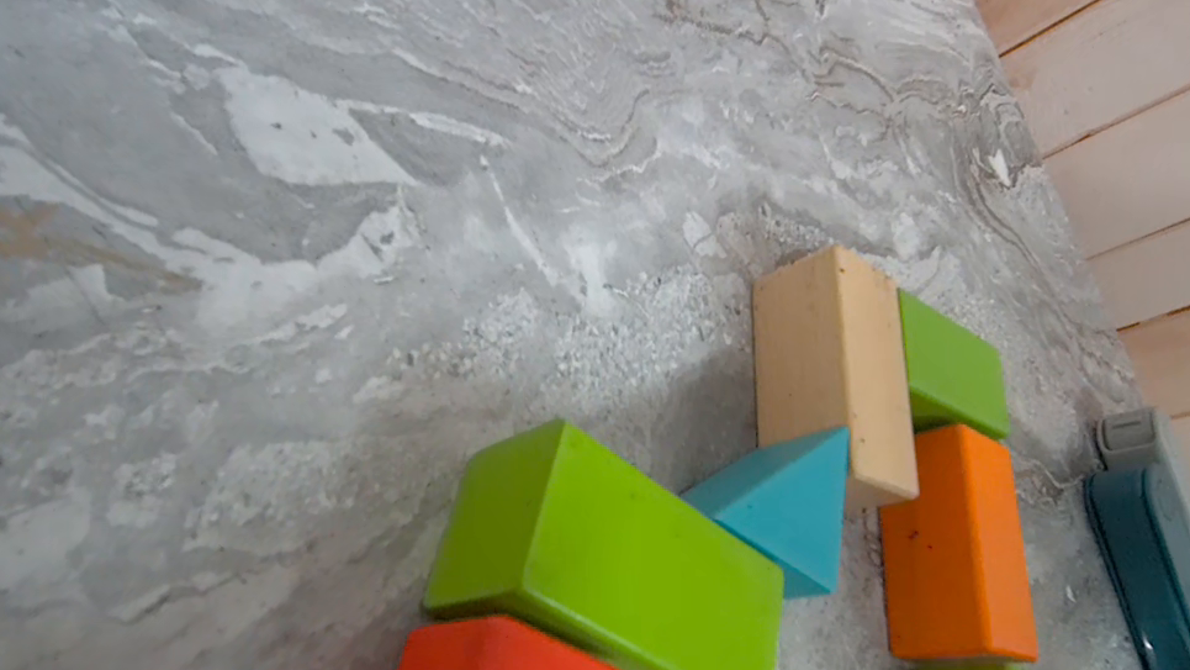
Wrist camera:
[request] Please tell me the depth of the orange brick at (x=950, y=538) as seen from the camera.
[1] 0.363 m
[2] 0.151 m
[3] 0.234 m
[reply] 3
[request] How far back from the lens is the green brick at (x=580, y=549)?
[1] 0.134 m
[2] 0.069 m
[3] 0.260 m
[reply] 1
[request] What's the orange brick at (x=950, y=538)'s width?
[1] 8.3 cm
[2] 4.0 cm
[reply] 2
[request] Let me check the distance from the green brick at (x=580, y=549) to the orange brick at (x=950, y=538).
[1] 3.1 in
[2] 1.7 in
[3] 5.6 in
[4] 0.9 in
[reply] 3
